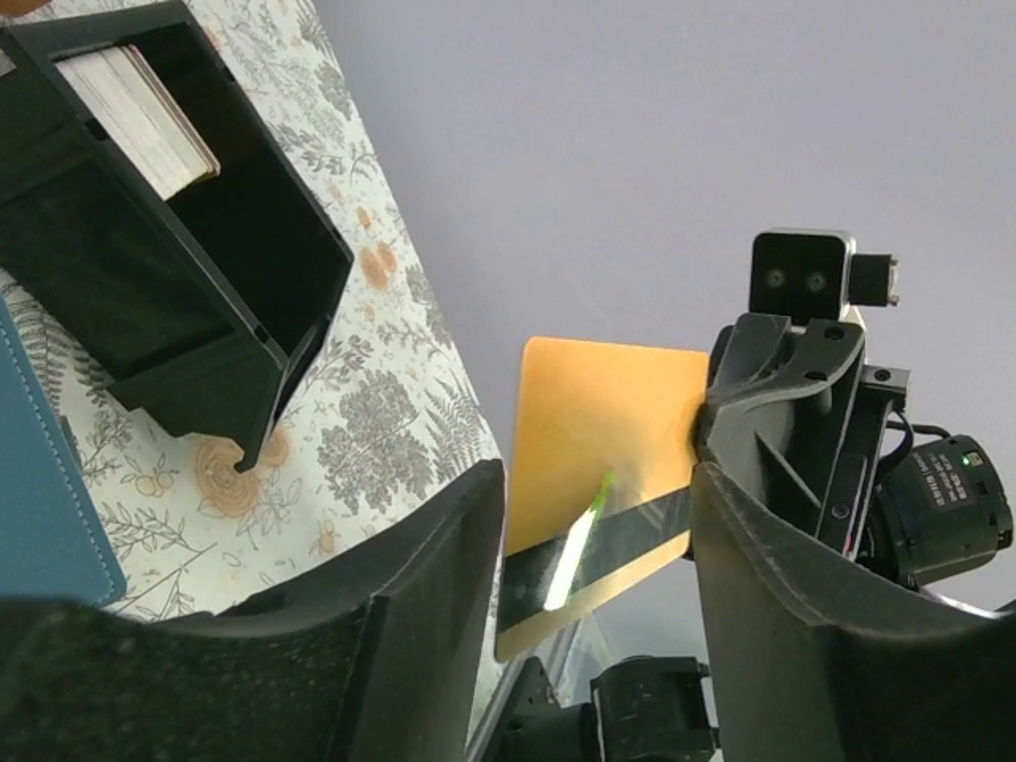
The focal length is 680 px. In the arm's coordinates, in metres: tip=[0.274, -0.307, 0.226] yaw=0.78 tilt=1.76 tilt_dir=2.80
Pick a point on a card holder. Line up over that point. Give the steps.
Card holder: at (18, 532)
Where the gripper would land: (598, 474)
Gap right in the picture ~ -0.029 m
Gap up in the picture ~ 0.040 m, after correcting for the viewing angle (in raw pixels, the point is below the landing spot)
Picture right, in the arm's axes = (cos(yaw), sin(yaw)) = (cos(0.78), sin(0.78)) = (0.711, 0.703)
Picture up, in the arm's axes = (-sin(yaw), cos(yaw)) = (-0.703, 0.711)
Move = gap right * picture right + gap up * picture up = -0.029 * (0.711, 0.703) + 0.040 * (-0.703, 0.711) = (-0.049, 0.008) m
New position = tip + move = (0.274, -0.307) + (-0.049, 0.008) = (0.225, -0.299) m
Length of the move = sqrt((-0.049)**2 + 0.008**2) = 0.050 m
Already lined up (within 0.02 m)? 0.050 >= 0.02, so no
